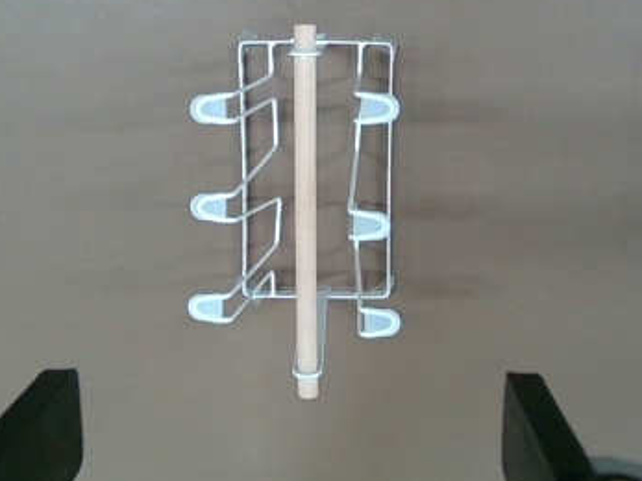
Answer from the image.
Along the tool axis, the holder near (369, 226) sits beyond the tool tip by 315 millimeters.
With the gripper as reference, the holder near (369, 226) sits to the right.
